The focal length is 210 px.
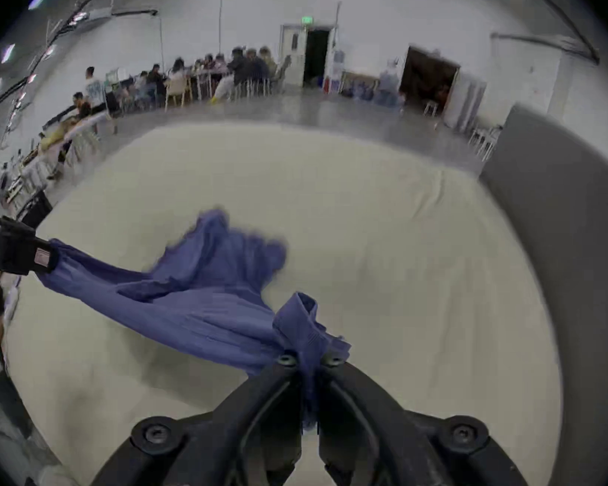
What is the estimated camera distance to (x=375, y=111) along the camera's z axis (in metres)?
3.88

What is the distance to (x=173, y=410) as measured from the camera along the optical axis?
0.20m

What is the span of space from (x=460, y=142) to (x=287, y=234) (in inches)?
205.00

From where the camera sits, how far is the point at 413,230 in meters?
0.49

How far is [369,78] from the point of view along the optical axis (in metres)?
4.37

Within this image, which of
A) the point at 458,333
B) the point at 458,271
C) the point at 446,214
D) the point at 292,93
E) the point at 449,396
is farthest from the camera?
the point at 292,93

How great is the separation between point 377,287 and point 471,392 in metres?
0.28

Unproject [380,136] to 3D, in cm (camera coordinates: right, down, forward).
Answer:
(103.7, -148.3, 257.1)

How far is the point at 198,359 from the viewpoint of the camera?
0.858ft

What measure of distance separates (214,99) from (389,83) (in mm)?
4372

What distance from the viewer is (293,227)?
1.507 ft

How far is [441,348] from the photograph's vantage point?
288mm

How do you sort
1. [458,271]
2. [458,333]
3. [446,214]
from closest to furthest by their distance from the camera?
[458,333], [458,271], [446,214]

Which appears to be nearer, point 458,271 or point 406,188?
point 458,271

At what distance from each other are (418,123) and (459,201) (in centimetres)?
461.6

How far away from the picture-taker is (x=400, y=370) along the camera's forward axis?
26.7 cm

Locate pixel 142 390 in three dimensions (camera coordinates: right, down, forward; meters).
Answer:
(-0.254, 0.224, 0.209)

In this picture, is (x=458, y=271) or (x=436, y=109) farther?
(x=436, y=109)

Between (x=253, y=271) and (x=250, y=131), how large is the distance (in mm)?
787

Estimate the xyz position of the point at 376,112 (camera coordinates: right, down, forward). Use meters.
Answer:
(1.542, -2.841, 3.844)

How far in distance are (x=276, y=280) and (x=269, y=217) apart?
0.17 meters

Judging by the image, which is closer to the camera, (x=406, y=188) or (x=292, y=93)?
(x=406, y=188)

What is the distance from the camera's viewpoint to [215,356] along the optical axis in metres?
0.16
